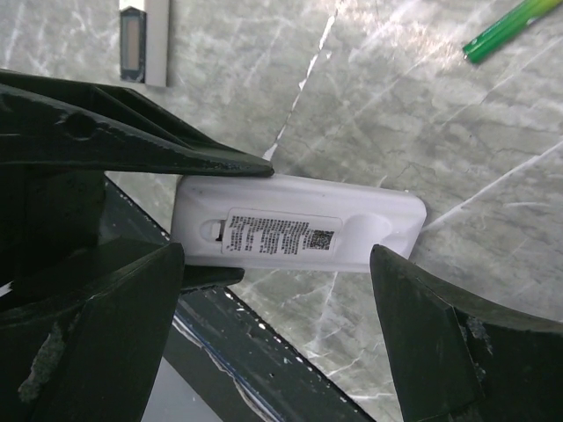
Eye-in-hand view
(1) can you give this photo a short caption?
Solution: a black gripper reaches around a white device with a printed label on a grey marbled surface.
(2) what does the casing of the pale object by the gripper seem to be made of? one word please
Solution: plastic
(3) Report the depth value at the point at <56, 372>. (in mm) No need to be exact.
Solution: 69 mm
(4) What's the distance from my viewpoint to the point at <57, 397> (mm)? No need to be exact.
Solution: 71 mm
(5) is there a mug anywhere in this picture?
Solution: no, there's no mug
